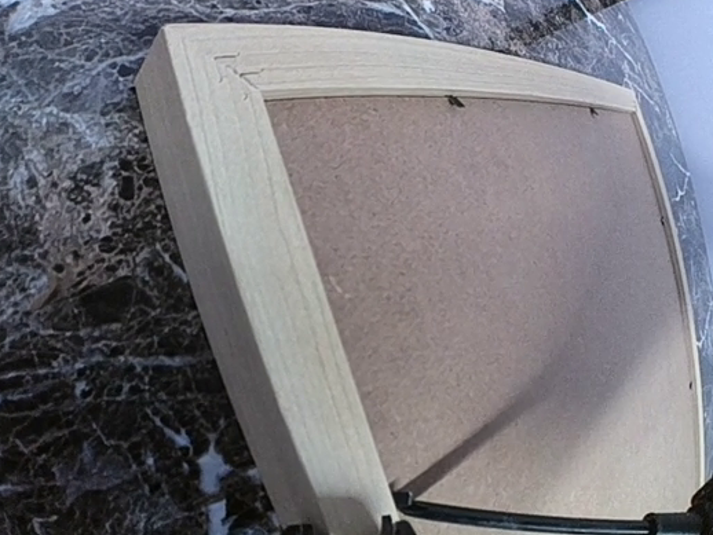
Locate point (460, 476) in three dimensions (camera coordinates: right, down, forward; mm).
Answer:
(29, 58, 121)

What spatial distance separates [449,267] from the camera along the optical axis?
0.434 ft

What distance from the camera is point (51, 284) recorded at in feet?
0.273

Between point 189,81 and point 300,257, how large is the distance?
0.043m

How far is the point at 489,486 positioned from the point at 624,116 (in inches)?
10.69

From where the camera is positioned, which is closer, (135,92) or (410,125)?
(135,92)

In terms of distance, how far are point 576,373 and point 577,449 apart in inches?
1.21

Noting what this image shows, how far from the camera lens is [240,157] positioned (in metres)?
0.090

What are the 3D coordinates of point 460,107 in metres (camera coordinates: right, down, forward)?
(0.035, -0.054, 0.151)

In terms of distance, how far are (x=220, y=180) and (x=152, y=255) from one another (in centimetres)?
2.7

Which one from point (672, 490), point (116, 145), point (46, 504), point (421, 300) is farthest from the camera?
point (672, 490)

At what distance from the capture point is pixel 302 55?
10.6 cm

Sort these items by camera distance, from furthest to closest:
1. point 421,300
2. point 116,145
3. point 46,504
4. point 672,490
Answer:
point 672,490, point 421,300, point 116,145, point 46,504

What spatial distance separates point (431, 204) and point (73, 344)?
9.9 cm

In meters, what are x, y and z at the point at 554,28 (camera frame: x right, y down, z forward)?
(0.139, -0.169, 0.284)

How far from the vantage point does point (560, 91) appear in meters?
0.202

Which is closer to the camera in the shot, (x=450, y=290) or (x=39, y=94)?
(x=39, y=94)

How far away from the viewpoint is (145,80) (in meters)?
0.096

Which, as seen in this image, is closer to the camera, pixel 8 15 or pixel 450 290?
pixel 8 15

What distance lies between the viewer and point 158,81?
91 millimetres

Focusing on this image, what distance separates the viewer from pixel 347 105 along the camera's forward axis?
120mm

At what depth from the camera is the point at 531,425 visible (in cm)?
14.6

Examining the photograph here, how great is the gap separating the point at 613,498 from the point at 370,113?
20.3 cm
